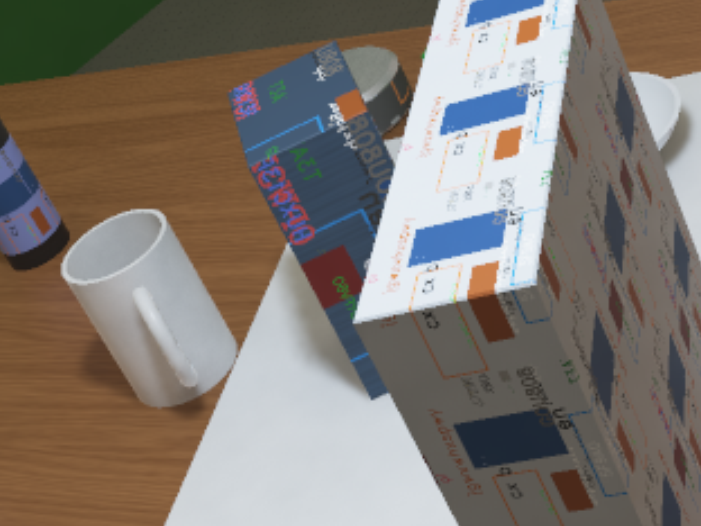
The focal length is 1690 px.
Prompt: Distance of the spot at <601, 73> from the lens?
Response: 59.8 centimetres

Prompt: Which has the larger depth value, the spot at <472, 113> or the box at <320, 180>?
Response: the box at <320, 180>

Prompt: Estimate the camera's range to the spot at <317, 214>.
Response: 84.2 centimetres

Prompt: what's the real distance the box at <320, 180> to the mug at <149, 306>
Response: 13.9 centimetres

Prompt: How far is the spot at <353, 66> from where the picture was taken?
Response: 114.7 centimetres

